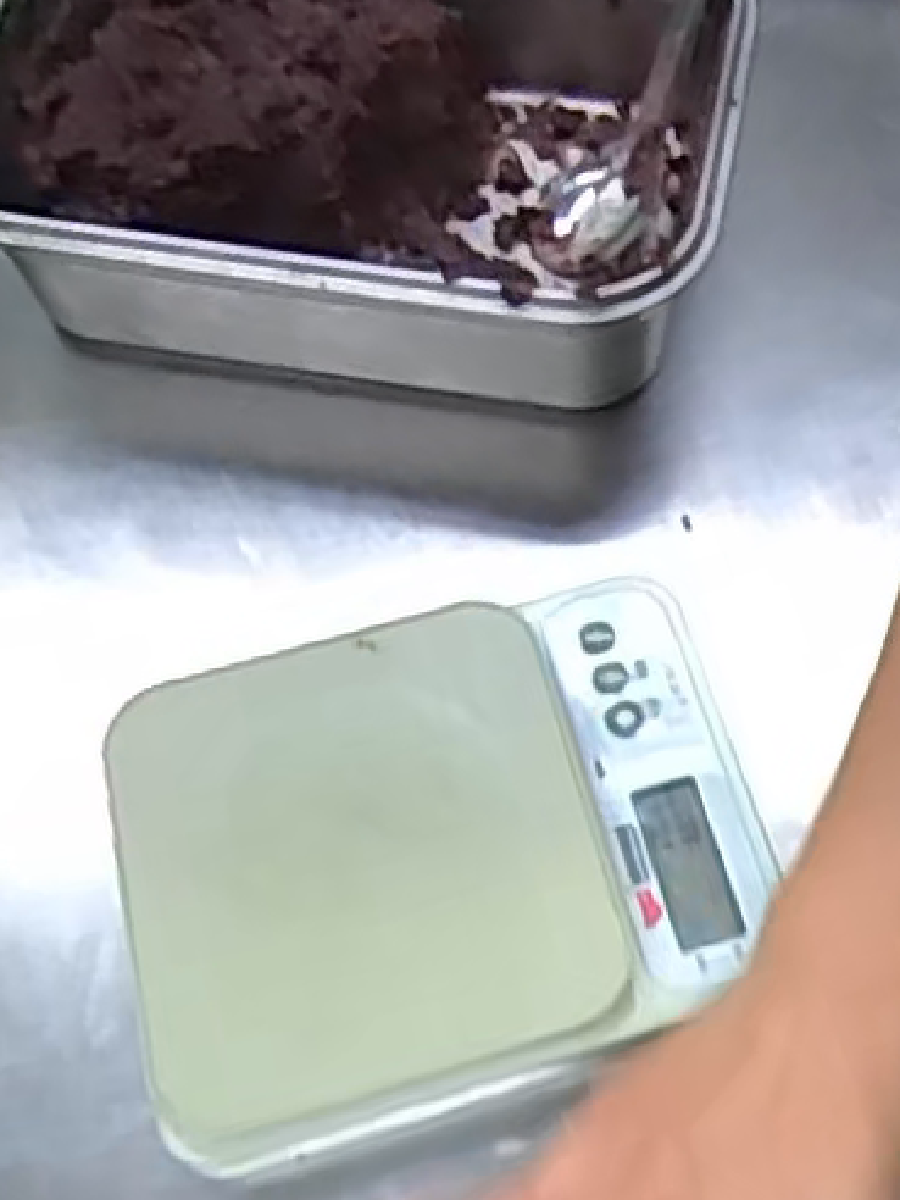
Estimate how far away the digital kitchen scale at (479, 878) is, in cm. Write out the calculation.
Edge pixels: (127, 950), (747, 785)
Physical span: about 19.8 cm
Apparent span = sqrt((747 - 127)^2 + (950 - 785)^2) = 642 px
Focal length: about 1530 px
Distance from the camera = focal length * physical span / apparent span = 1530 * 19.8 / 642 = 47.2 cm
